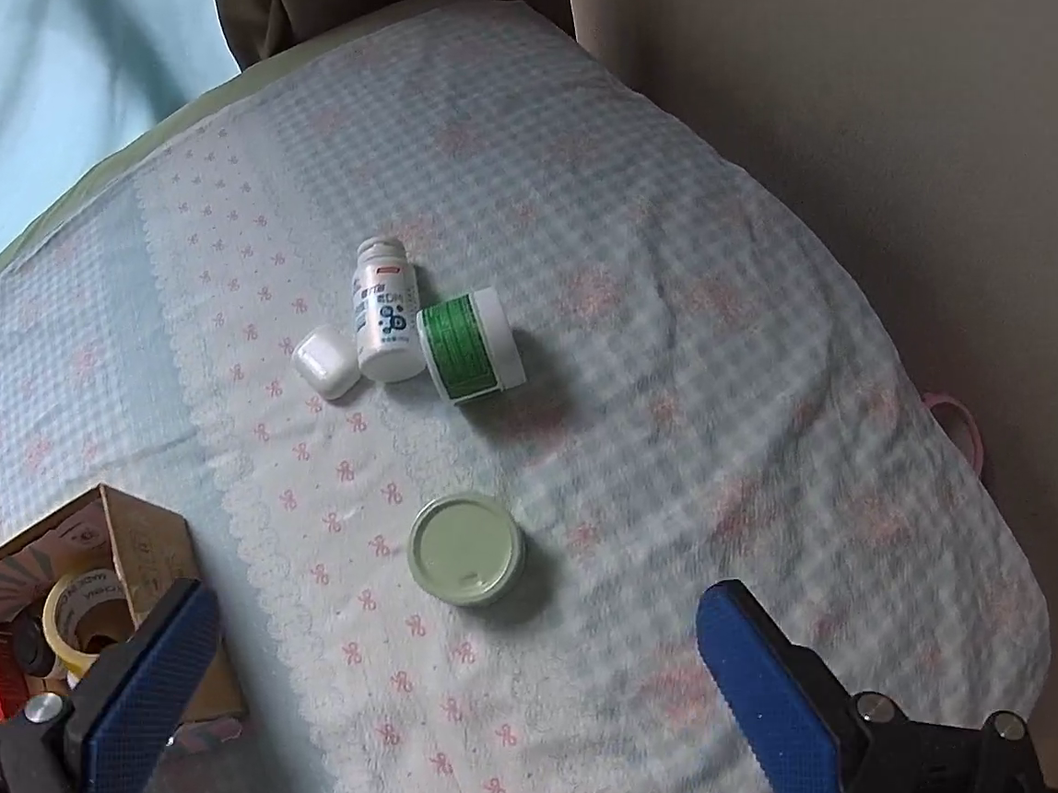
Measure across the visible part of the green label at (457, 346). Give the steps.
True span ≈ 6.2 cm
Endpoints: (443, 303), (473, 396)
Apparent span = √((473 − 443)² + (396 − 303)²) = 98 px
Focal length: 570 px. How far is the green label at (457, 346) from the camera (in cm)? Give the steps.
Depth = focal length × true span / apparent span = 570 × 6.2 / 98 = 36.1 cm
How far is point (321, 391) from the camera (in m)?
0.411
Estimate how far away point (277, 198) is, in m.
0.501
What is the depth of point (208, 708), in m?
0.305
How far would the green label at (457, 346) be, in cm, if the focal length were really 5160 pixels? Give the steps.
Depth = focal length × true span / apparent span = 5160 × 6.2 / 98 = 326.4 cm
